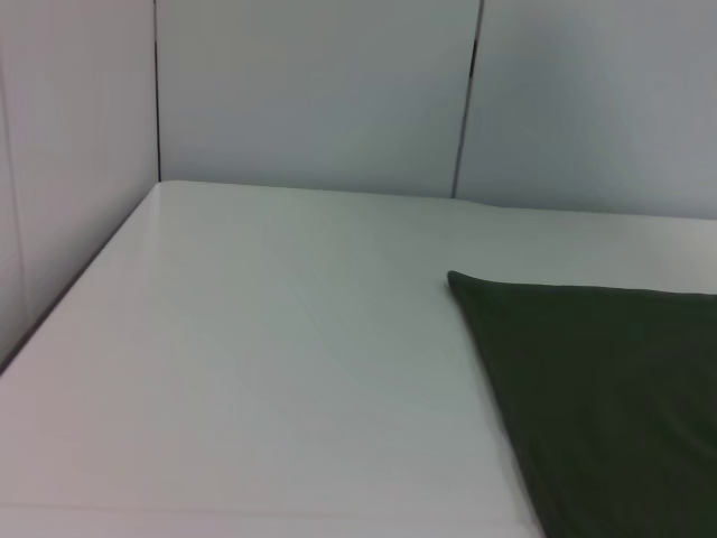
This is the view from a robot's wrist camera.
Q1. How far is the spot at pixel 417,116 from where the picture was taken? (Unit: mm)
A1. 840 mm

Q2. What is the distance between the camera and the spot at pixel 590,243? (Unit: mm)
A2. 758 mm

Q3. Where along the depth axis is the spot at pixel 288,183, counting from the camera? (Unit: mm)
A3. 872 mm

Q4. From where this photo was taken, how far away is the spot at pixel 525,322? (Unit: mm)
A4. 561 mm

